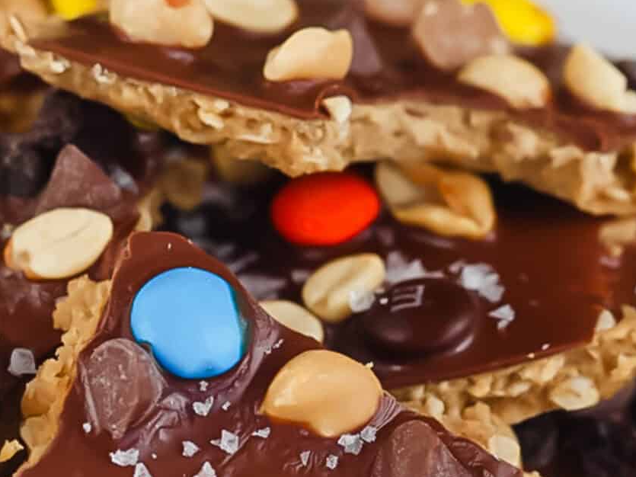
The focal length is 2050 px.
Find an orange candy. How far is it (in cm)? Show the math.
Position in the image: (324, 208)
Endpoints: (271, 217), (379, 199)
Apparent size = sqrt((379 - 271)**2 + (217 - 199)**2) = 109 px
Real size ~ 1.4 cm
Distance from the camera = focal length * real size / apparent size = 2050 * 1.4 / 109 = 26.3 cm
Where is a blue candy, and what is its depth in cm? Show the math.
Position in the image: (190, 322)
Endpoints: (145, 284), (236, 363)
Apparent size = sqrt((236 - 145)**2 + (363 - 284)**2) = 121 px
Real size ~ 1.3 cm
Distance from the camera = focal length * real size / apparent size = 2050 * 1.3 / 121 = 22.0 cm
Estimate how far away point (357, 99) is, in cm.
24.9
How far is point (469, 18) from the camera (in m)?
0.265
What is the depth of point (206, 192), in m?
0.270
